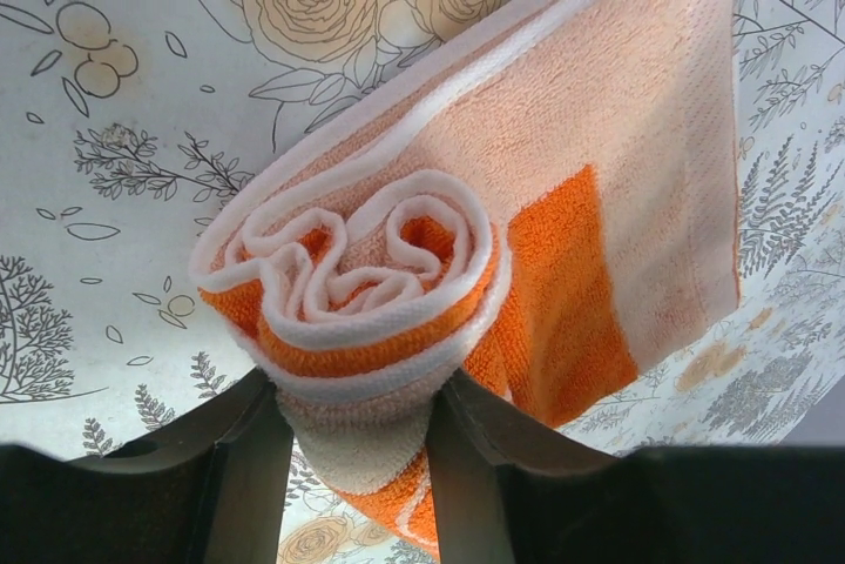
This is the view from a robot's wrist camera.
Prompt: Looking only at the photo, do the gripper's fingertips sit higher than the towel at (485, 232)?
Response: no

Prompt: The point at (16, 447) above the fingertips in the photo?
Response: no

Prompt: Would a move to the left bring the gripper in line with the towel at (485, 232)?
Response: no

